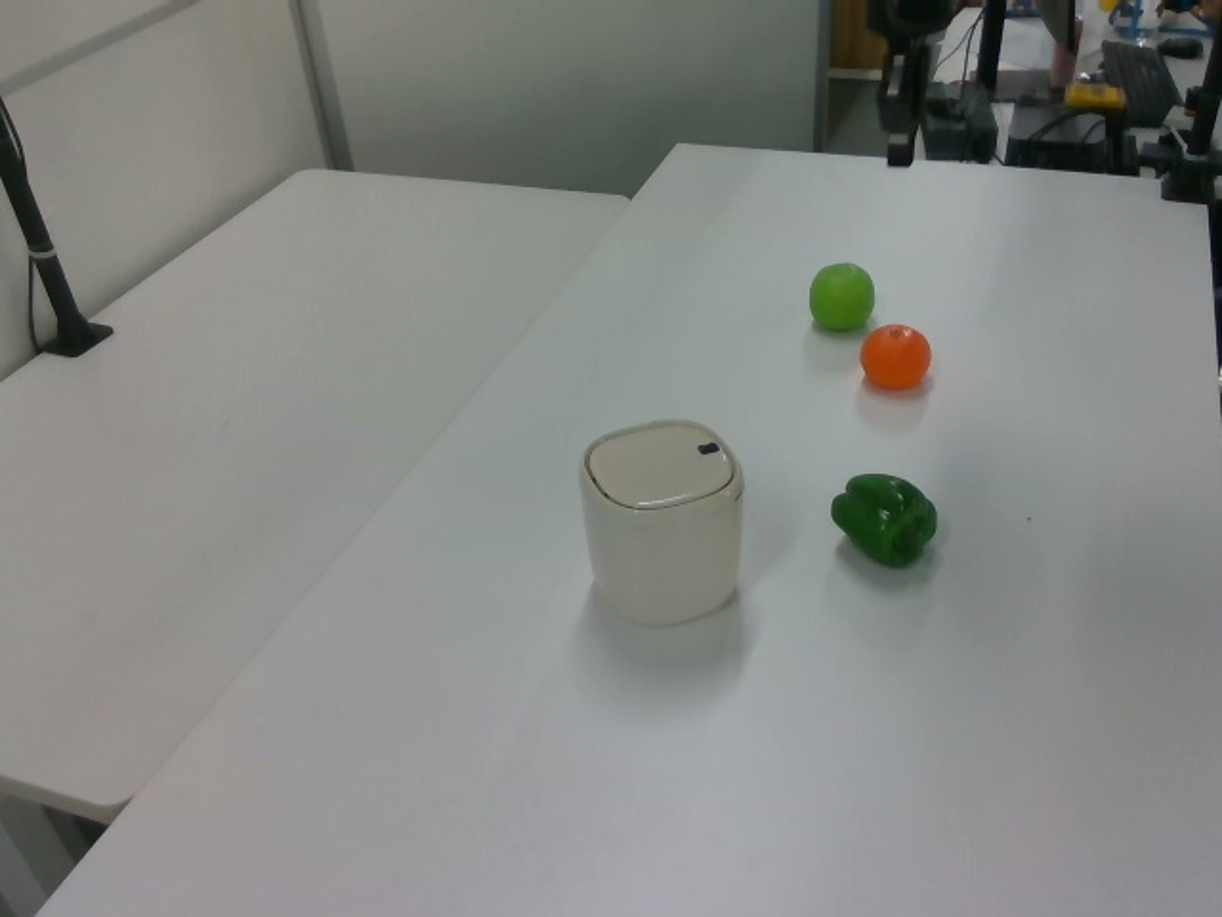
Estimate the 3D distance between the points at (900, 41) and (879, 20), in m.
0.03
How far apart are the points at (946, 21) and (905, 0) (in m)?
0.04
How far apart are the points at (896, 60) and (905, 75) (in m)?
0.01
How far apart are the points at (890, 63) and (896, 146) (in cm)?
8.9
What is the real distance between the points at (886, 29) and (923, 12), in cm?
3.2
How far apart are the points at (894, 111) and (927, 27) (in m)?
0.07
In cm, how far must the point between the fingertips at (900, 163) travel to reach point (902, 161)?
1.6
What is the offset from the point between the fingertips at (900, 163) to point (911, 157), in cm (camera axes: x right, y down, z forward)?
0.7, -0.2, -1.4
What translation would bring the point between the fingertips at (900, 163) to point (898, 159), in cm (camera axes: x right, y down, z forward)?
-0.6, 0.1, -1.6
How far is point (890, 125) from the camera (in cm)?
103.1
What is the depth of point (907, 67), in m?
0.99
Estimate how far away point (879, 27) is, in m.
0.98
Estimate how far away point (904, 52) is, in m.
0.98
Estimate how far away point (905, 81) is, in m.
1.00
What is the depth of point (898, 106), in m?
0.99
